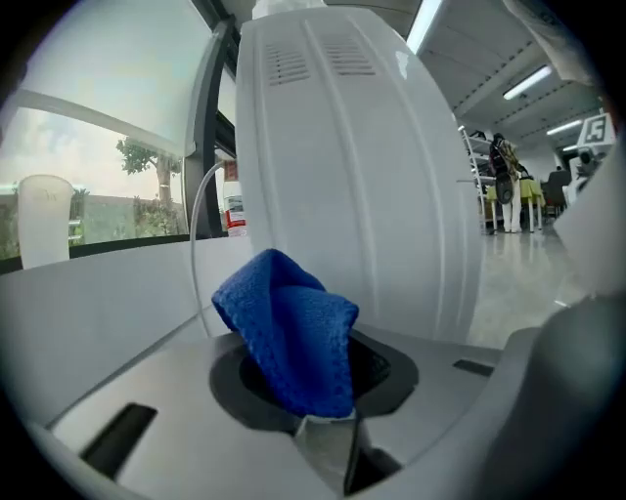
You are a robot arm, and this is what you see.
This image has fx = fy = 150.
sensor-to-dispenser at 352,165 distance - 0.120 m.
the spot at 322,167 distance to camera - 0.124 m.
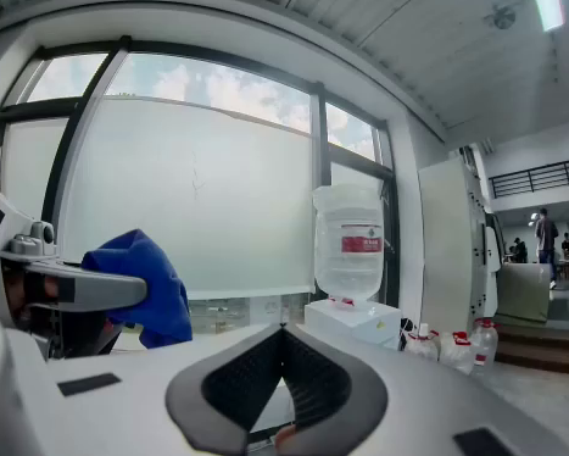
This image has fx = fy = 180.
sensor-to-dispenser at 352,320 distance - 0.536 m.
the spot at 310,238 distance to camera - 1.313 m.
